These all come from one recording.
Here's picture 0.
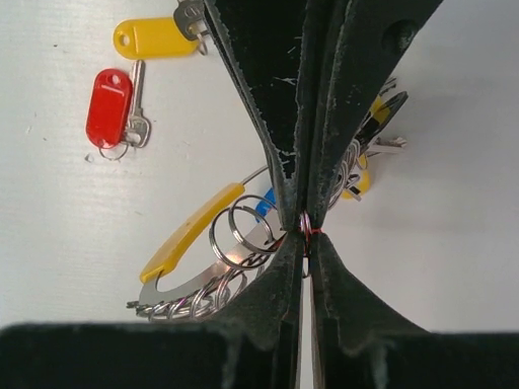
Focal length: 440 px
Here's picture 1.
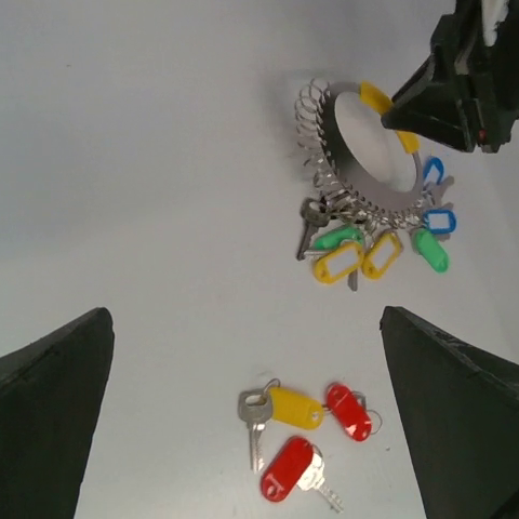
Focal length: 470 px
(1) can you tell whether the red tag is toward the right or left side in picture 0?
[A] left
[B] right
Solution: [A] left
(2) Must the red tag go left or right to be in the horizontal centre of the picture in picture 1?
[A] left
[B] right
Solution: [A] left
